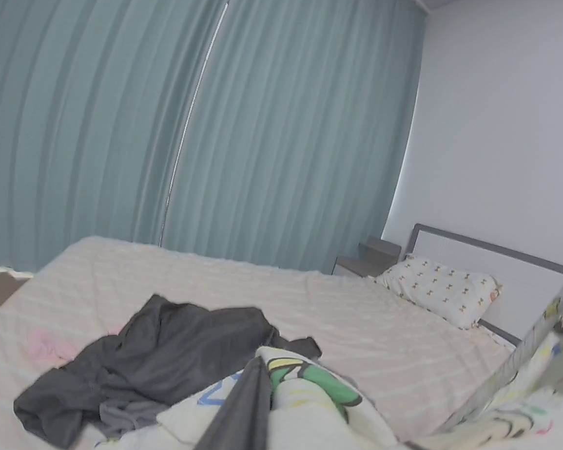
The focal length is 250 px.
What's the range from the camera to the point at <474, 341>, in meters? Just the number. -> 0.90
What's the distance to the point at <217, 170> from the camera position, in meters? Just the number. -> 1.40
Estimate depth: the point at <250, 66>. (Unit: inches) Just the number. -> 52
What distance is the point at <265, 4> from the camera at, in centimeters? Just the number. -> 126
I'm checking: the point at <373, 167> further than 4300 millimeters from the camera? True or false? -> False.
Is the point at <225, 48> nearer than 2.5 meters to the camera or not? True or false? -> True.
